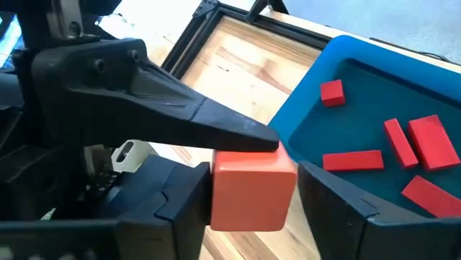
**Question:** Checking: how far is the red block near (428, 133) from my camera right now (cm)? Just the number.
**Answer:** 28.0

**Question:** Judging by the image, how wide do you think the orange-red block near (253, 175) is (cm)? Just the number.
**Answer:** 3.2

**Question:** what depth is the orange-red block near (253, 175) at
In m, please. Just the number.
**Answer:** 0.088

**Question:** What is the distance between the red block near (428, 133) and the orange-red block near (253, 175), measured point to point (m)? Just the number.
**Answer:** 0.298

